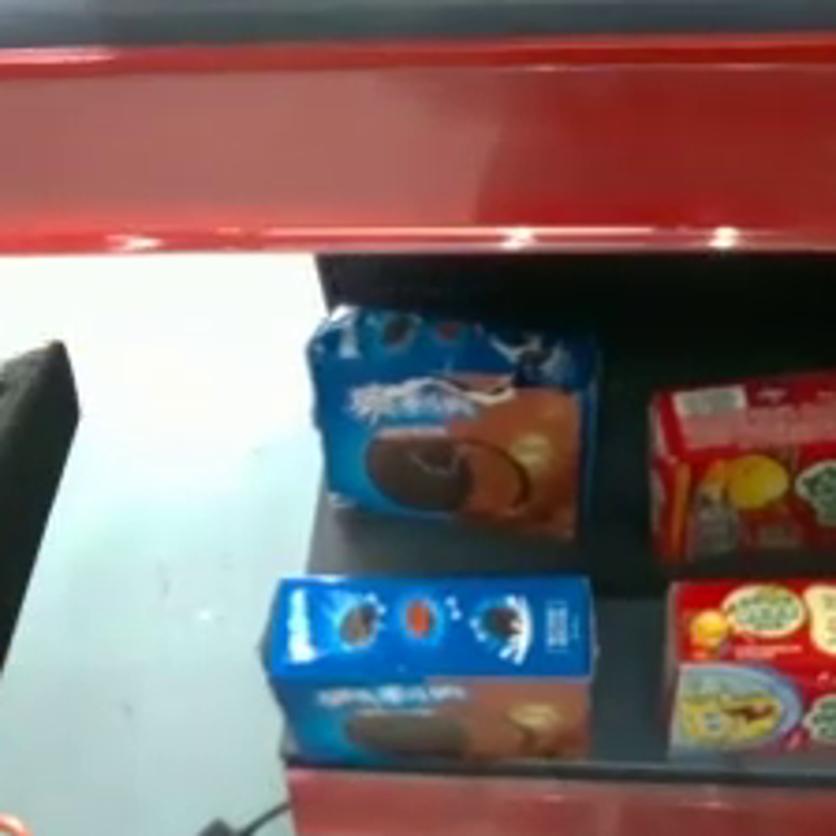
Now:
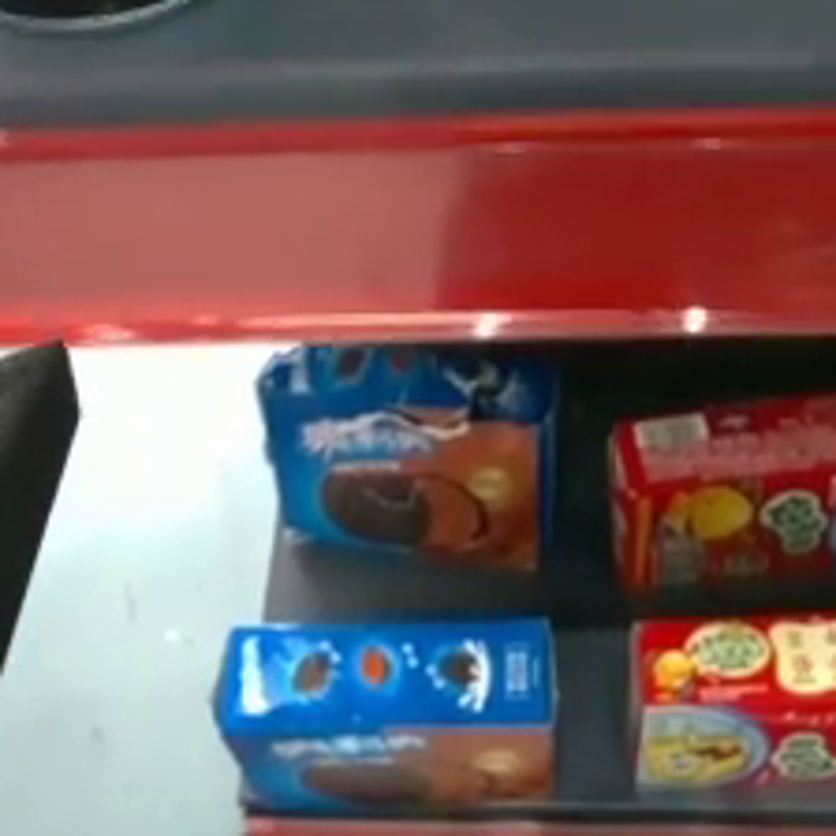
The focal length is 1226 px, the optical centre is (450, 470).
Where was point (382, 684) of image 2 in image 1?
[426, 636]
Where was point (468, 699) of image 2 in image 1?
[509, 651]
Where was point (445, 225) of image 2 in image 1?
[511, 143]
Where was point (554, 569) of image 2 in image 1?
[591, 537]
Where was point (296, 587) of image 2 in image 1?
[338, 551]
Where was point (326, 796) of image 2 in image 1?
[367, 748]
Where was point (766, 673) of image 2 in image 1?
[801, 634]
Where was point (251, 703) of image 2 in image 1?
[299, 651]
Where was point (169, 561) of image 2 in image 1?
[203, 543]
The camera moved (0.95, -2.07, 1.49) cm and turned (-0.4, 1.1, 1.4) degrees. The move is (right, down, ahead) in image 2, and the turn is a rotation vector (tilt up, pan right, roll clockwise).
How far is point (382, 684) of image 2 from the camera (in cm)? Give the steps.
Same point in image 1: (426, 636)
Lens distortion: small
Corrected for the turn = (426, 636) rotated by (0.4, -1.1, -1.4) degrees = (406, 628)
Parallax in y = 628 - 684 = -56 px
Pixels from centre = 628 - 470 = 158 px
Depth = (focal length · move down - pixels from centre · move ahead) / parallax = (1226 · (-2.07) - 158 · 1.49) / (-56) = (-2537.82 - 235.42) / (-56) = -2773.24 / (-56) = 49.5 cm
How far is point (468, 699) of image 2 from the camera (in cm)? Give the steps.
Same point in image 1: (509, 651)
Lens distortion: small
Corrected for the turn = (509, 651) rotated by (0.4, -1.1, -1.4) degrees = (490, 641)
Parallax in y = 641 - 699 = -58 px
Pixels from centre = 641 - 470 = 171 px
Depth = (focal length · move down - pixels from centre · move ahead) / parallax = (1226 · (-2.07) - 171 · 1.49) / (-58) = (-2537.82 - 254.79) / (-58) = -2792.61 / (-58) = 48.1 cm
